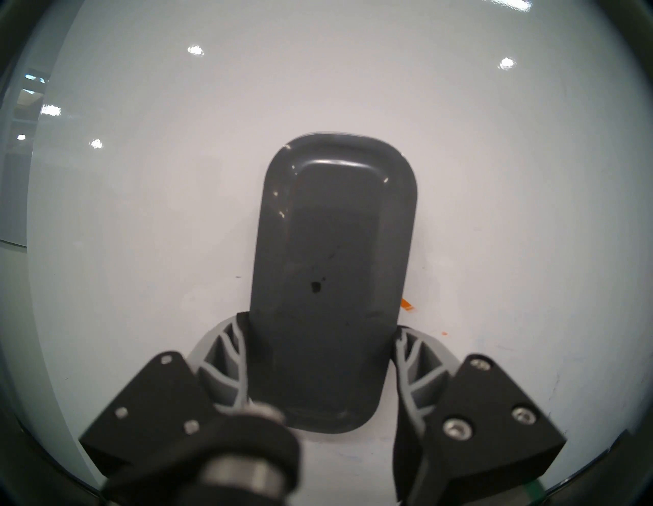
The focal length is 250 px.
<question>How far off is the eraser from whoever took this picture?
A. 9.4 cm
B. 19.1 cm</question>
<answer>A</answer>
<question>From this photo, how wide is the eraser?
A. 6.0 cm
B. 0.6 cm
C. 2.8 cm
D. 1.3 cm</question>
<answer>A</answer>
